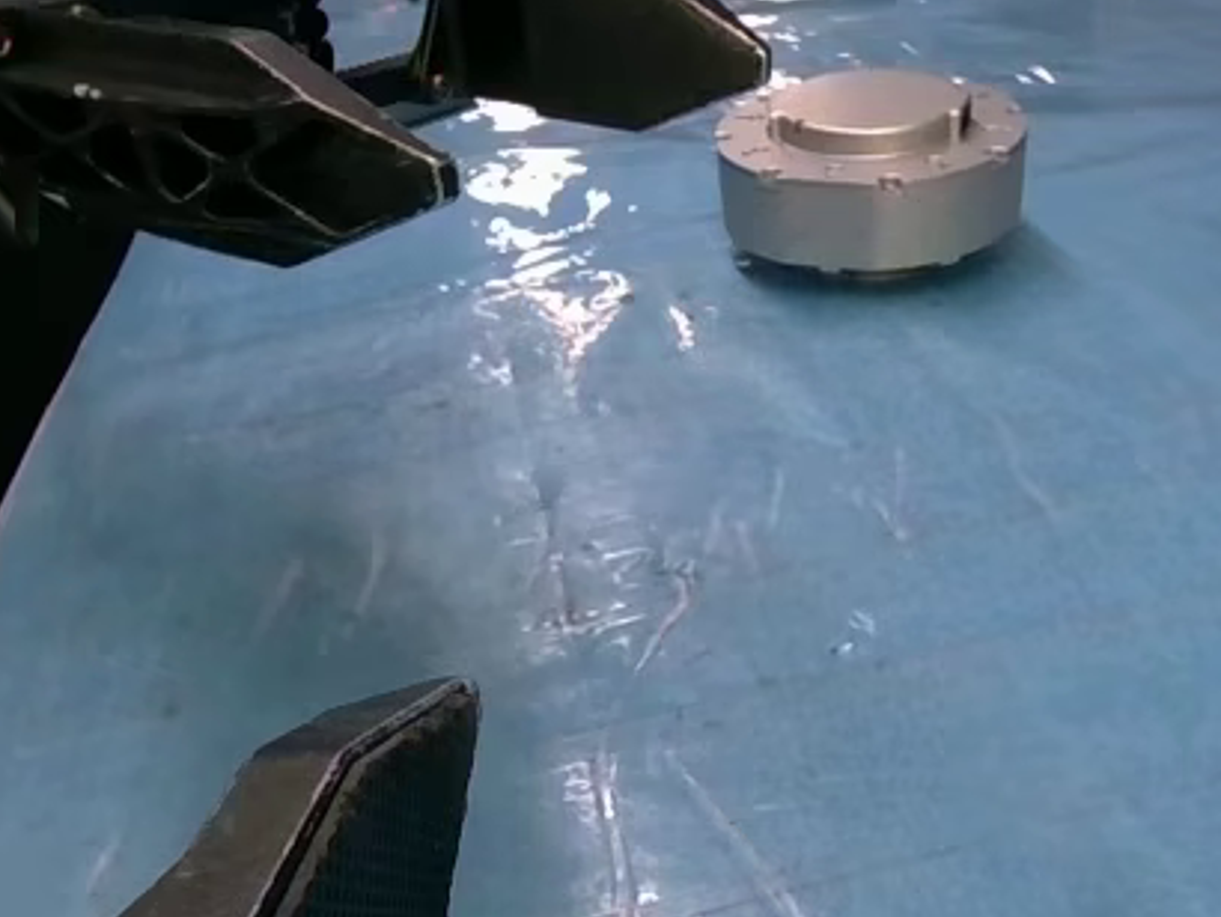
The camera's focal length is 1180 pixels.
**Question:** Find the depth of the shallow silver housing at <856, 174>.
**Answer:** approx. 331 millimetres

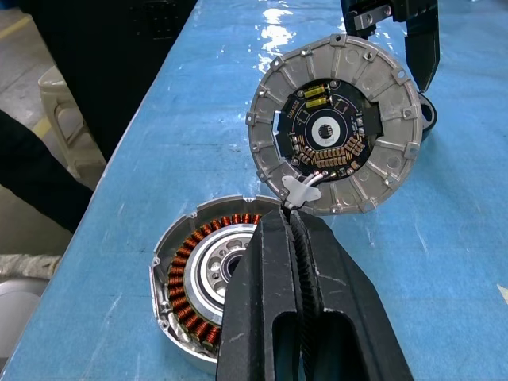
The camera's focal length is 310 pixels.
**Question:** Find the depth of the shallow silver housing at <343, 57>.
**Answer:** approx. 151 millimetres

